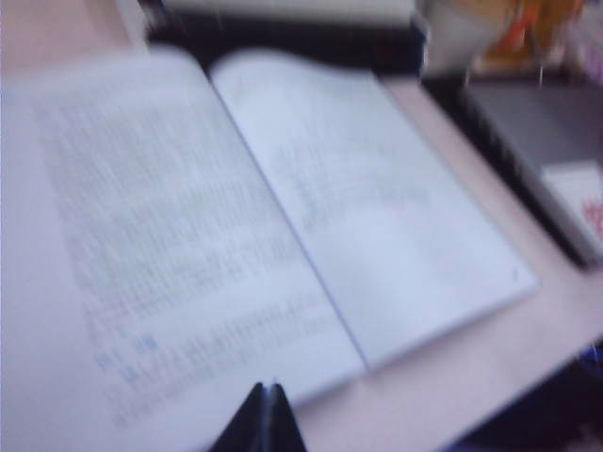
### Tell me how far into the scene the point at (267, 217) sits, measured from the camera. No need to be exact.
Around 26 centimeters.

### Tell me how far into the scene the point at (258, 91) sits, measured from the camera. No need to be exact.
Around 33 centimeters.

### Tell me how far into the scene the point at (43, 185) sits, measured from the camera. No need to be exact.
Around 24 centimeters.

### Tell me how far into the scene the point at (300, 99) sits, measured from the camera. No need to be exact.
Around 34 centimeters.

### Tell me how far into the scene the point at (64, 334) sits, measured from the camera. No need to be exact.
Around 20 centimeters.

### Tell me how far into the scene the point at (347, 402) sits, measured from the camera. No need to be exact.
Around 23 centimeters.

